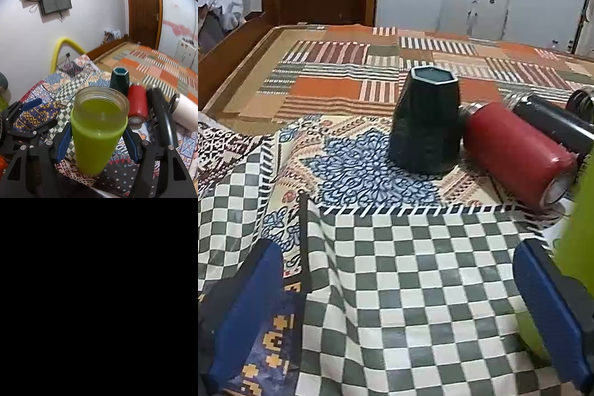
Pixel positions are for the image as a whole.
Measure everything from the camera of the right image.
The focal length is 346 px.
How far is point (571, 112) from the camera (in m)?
0.382
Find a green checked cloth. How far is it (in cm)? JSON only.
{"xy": [415, 294], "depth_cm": 21.7}
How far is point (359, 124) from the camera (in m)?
0.397
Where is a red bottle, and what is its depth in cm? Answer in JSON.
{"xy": [516, 153], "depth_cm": 28.4}
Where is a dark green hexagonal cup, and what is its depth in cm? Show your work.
Position in the image: (426, 121)
Endpoints: (419, 176), (437, 67)
Span in the image = √((437 − 419)² + (176 − 67)²) = 110 px
Actual span ≈ 10.3 cm
Distance = focal length × actual span ÷ span in the image = 346 × 10.3 ÷ 110 = 32.4 cm
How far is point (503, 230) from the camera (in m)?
0.272
